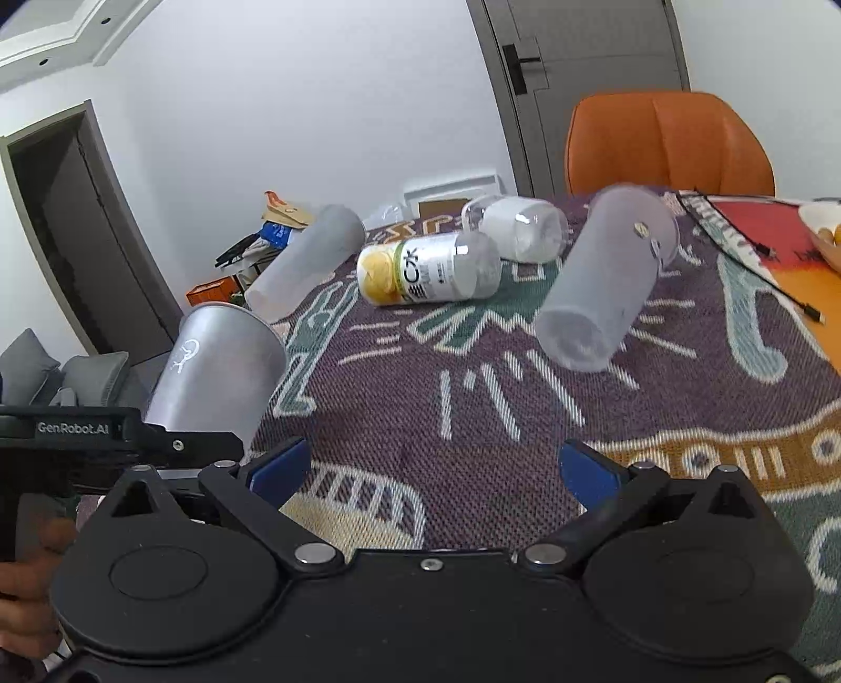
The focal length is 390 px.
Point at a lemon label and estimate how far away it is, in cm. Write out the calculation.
Location: (426, 268)
Opposite edges: (407, 240), (411, 302)
Apparent size = √((411 − 407)² + (302 − 240)²) = 62 px
Actual size ≈ 5.8 cm
Depth = focal length × actual size / apparent size = 390 × 5.8 / 62 = 36.5 cm
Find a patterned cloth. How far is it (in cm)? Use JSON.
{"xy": [473, 447], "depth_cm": 22.0}
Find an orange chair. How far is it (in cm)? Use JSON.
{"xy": [668, 142], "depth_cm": 62.7}
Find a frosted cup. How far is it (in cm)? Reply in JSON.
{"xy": [605, 284], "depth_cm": 22.7}
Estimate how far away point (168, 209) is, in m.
2.030
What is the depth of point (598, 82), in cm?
123.9
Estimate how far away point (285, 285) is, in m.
0.438
